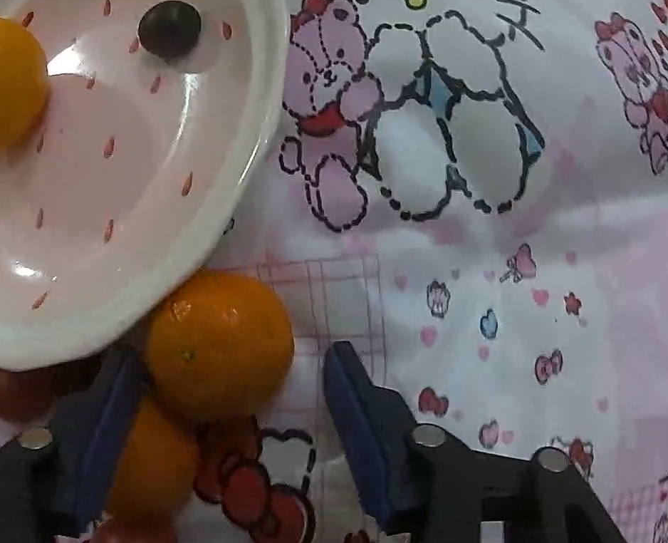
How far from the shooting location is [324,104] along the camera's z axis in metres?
0.128

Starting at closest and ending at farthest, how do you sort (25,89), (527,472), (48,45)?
(527,472) → (25,89) → (48,45)

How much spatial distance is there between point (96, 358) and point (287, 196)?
0.277 feet

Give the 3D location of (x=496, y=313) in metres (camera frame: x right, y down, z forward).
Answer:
(0.047, 0.012, 0.121)

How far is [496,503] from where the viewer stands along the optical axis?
73mm

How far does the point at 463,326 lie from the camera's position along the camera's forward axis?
121 mm

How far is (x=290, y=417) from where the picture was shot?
12.2cm

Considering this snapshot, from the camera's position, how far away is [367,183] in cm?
12.6

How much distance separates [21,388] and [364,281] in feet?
0.411

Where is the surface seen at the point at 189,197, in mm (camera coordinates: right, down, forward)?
(-45, -23, 132)

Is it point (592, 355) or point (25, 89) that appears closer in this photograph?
point (592, 355)

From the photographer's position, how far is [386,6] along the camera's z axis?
125 millimetres

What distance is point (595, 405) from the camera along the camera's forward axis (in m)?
0.107

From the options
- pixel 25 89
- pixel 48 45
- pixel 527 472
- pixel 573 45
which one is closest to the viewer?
pixel 527 472

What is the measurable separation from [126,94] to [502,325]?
6.20 inches

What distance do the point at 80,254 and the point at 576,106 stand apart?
17.7 centimetres

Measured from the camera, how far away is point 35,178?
0.501 ft

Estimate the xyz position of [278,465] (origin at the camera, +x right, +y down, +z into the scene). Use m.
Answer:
(-0.014, 0.057, 0.120)

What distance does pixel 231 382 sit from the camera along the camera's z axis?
0.106 metres

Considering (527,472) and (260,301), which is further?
(260,301)

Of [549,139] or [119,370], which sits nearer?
[119,370]

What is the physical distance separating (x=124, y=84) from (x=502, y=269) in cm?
15.4

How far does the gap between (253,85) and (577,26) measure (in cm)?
10.8
